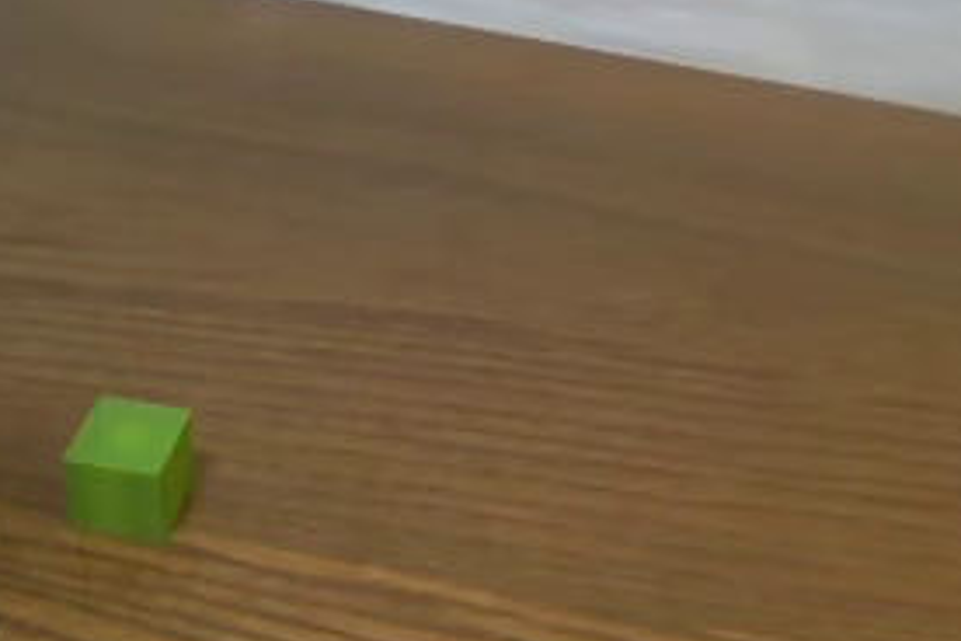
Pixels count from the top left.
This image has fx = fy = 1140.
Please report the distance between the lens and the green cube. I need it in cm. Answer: 30.4
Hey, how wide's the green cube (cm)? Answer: 3.6
